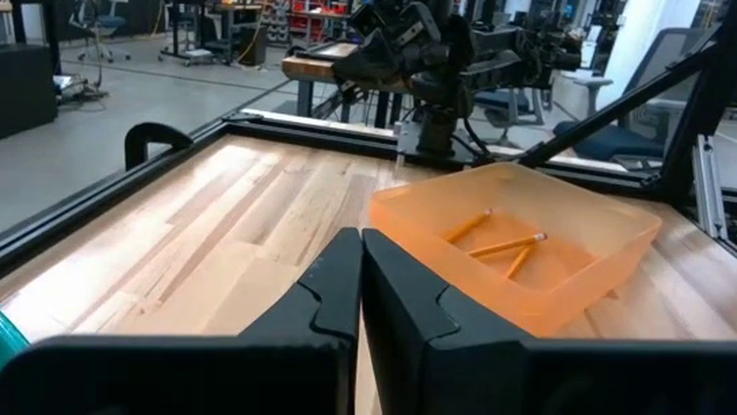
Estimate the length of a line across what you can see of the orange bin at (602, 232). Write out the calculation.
Physical size ~ 24.3 cm
Edges: (385, 191), (618, 284)
Apparent size = sqrt((618 - 385)**2 + (284 - 191)**2) = 251 px
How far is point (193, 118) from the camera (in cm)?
392.3
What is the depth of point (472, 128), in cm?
72.4
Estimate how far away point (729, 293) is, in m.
0.452
